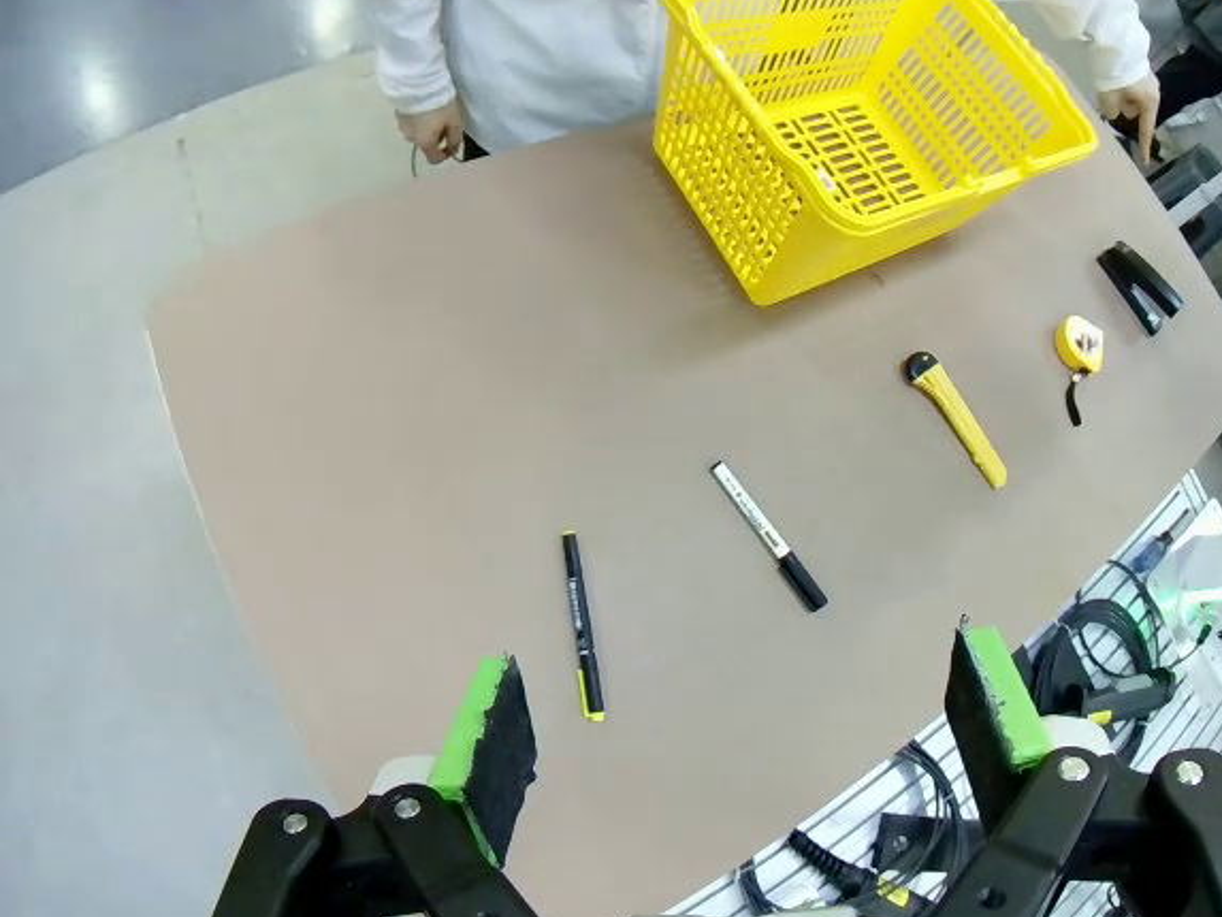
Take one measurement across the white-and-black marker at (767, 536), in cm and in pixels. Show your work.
Physical span ≈ 13.8 cm
Edges: (714, 464), (820, 608)
Span in the image = √((820 − 714)² + (608 − 464)²) = 179 px
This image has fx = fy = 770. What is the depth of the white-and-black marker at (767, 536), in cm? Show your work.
Depth = focal length × physical span / span in the image = 770 × 13.8 / 179 = 59.4 cm
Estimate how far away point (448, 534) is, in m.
0.520
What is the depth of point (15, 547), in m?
1.077
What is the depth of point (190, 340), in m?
0.506
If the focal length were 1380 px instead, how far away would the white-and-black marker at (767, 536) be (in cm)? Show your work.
Depth = focal length × physical span / span in the image = 1380 × 13.8 / 179 = 106.4 cm
